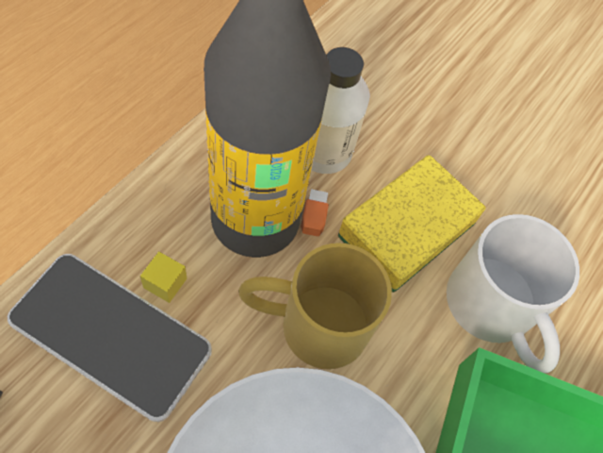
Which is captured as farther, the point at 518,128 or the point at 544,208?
the point at 518,128

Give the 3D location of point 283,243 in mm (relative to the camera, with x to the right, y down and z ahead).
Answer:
(-15, 14, 522)

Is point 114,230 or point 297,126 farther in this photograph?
point 114,230

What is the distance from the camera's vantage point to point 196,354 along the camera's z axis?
476 millimetres

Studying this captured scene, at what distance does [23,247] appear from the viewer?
1320mm

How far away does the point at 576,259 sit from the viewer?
1.539 ft

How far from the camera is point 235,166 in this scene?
0.415m

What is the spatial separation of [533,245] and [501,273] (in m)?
0.044

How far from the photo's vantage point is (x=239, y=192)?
0.441 metres

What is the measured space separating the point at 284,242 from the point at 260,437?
15.3cm

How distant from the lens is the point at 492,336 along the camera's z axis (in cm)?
50.3

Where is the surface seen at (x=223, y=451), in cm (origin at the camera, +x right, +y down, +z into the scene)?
(-5.4, 15.5, 44.0)

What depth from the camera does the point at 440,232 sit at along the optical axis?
0.521 meters

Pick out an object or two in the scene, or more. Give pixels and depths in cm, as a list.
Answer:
- plug (315, 213): 53.4 cm
- bottle (341, 111): 50.0 cm
- mug (524, 276): 53.7 cm

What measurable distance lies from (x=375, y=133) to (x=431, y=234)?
129 mm

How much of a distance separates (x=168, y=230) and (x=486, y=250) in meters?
0.264

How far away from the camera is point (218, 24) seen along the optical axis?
166.6 cm

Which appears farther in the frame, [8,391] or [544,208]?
[544,208]
